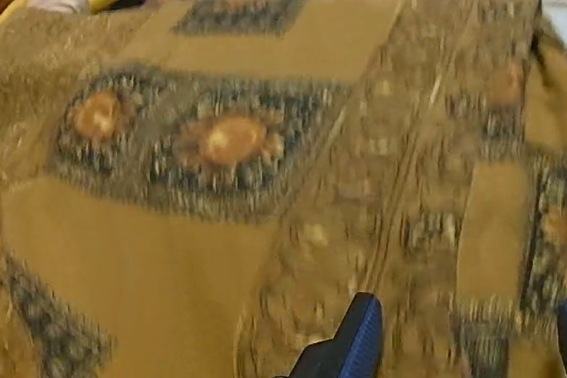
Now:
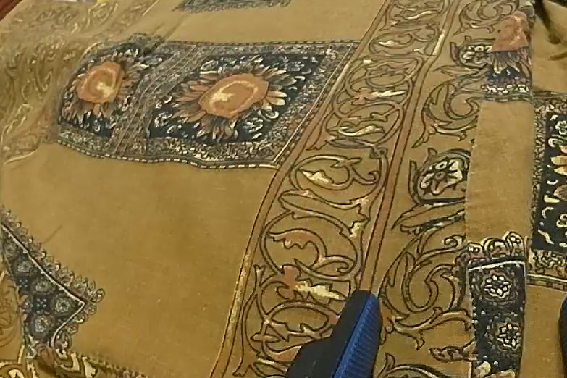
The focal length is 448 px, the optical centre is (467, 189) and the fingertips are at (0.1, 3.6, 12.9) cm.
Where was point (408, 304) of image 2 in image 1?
[402, 359]
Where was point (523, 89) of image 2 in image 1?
[515, 147]
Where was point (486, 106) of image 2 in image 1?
[479, 165]
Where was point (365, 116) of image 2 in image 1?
[362, 170]
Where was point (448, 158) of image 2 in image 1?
[441, 218]
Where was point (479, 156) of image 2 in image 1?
[471, 219]
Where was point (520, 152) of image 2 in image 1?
[510, 215]
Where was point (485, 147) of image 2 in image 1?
[477, 210]
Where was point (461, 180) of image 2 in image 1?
[453, 242]
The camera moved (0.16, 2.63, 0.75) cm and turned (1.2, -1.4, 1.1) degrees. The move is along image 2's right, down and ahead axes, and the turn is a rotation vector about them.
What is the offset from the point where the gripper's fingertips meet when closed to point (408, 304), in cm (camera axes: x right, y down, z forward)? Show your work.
In image 1: (402, 359)
Lens distortion: too large to triangulate
Estimated depth ≈ 11.7 cm
Right of the camera = (x − centre x) × depth ÷ focal length = (408 − 467) × 11.7 ÷ 448 = -1.5 cm
Down from the camera = (y − centre y) × depth ÷ focal length = (304 − 189) × 11.7 ÷ 448 = 3.0 cm
Offset = (right, down, depth) − fingertips = (-1.5, 3.0, 11.7) − (0.1, 3.6, 12.9) = (-1.6, -0.6, -1.2) cm
Between the fingers? yes
